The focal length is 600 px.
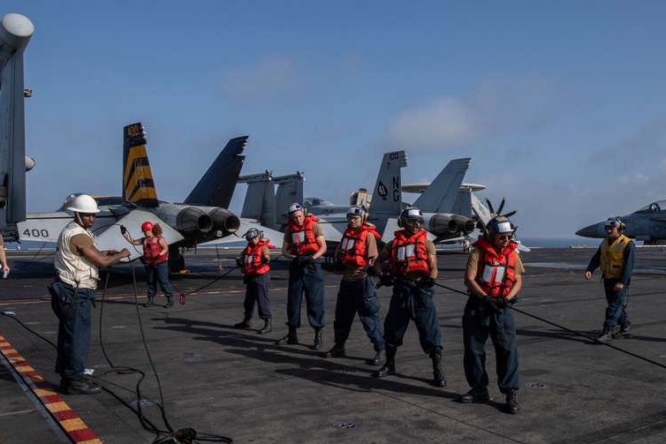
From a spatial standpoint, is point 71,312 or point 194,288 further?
point 194,288

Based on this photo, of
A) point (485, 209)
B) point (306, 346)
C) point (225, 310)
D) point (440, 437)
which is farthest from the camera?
point (485, 209)

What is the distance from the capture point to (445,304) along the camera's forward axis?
562 inches

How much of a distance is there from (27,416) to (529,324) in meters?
8.37

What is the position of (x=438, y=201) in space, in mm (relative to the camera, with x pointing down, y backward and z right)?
(-881, -25988, 4636)

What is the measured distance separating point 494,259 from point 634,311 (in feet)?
27.7

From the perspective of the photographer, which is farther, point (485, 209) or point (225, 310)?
point (485, 209)

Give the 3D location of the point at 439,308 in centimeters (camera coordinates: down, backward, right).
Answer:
(200, -1362, 246)

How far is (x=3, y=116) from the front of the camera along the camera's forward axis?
893 cm

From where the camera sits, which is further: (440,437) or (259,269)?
(259,269)

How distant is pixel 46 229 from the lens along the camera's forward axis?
20.6 m

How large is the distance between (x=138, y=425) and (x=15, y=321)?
7.59 metres

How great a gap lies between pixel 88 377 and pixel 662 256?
156ft

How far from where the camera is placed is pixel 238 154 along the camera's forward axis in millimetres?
23011

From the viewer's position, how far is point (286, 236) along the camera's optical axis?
9.03 m

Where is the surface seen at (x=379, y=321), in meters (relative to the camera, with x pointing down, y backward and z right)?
(1.33, -7.86, 0.62)

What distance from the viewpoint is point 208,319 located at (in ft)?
39.2

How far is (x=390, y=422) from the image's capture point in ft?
17.5

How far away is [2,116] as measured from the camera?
354 inches

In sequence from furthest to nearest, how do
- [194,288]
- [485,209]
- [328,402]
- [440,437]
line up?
[485,209], [194,288], [328,402], [440,437]

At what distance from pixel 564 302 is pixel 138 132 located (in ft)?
48.7

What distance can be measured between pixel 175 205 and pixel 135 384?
49.5 ft

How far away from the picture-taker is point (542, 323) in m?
11.0
